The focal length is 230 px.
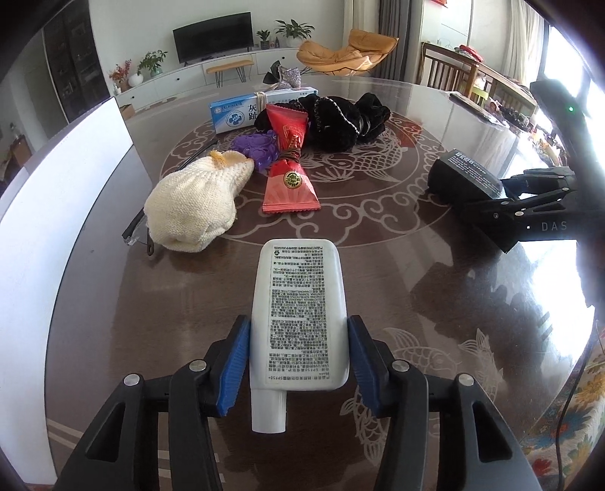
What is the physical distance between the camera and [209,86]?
1.947m

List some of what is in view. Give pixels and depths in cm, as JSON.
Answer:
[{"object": "cream knitted pouch", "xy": [193, 204], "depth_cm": 13.0}, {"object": "blue-and-white cardboard box", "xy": [242, 113], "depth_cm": 23.9}, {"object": "black box", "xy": [465, 174], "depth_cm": 14.9}, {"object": "crumpled black velvet cloth", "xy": [333, 121], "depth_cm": 18.7}, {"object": "red twisted foil snack packet", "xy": [289, 178], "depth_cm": 16.2}]

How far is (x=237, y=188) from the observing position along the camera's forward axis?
171mm

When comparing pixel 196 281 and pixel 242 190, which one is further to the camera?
pixel 242 190

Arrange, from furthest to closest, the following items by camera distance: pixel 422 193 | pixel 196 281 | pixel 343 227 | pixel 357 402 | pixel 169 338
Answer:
pixel 422 193, pixel 343 227, pixel 196 281, pixel 169 338, pixel 357 402

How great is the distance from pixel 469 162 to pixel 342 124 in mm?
129

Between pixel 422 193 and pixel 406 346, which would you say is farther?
pixel 422 193

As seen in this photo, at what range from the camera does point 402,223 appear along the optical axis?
166 mm

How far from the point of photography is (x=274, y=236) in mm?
162

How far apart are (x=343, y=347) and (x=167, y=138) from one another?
354 mm

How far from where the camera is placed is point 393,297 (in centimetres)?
13.4

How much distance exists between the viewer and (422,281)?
0.456 feet

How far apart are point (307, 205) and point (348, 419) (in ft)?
0.472

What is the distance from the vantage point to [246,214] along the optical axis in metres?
0.174

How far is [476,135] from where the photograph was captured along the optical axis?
28.9 cm

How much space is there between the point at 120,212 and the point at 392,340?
0.872 feet

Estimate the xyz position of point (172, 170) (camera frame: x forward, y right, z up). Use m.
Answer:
(0.219, -0.138, 0.103)

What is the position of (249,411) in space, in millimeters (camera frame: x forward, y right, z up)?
(102, -25, -78)
